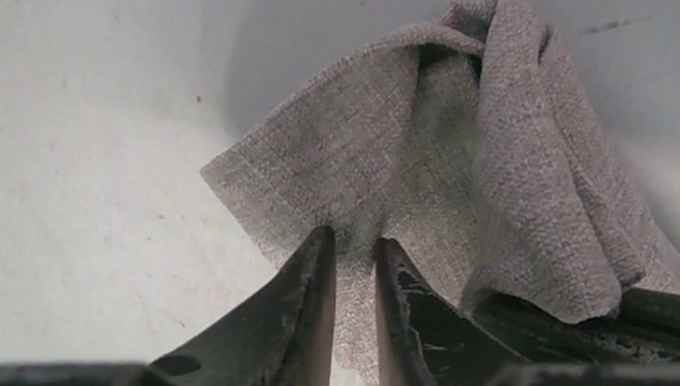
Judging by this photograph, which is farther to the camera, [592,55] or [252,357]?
[592,55]

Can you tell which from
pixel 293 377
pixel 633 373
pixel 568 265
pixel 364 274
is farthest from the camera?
pixel 364 274

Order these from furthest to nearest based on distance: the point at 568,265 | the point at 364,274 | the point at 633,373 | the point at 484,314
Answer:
the point at 364,274, the point at 484,314, the point at 568,265, the point at 633,373

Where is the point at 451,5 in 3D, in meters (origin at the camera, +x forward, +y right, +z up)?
(0.150, 0.027, 0.045)

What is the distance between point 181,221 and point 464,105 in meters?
0.088

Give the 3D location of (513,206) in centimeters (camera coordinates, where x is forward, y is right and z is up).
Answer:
(11.5, 3.2, -0.2)

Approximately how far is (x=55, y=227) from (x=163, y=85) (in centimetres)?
5.6

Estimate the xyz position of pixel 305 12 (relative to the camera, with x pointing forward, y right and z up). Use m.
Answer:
(0.157, -0.009, 0.045)

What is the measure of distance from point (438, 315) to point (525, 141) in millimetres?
40

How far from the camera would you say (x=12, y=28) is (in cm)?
16.3

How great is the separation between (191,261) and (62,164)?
1.76 inches

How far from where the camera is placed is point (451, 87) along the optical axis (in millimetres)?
142

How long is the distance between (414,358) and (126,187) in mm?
123

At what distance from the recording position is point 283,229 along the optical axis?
0.146 metres

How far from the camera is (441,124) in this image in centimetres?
14.6

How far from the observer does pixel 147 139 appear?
173mm

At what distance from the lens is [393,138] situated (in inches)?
5.49

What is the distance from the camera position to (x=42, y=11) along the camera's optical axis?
0.527ft

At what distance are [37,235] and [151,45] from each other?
0.069 metres

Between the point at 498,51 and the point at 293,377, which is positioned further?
the point at 498,51

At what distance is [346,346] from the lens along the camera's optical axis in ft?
0.597

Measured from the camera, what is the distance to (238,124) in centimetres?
17.0

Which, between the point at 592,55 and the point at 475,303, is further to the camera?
the point at 592,55
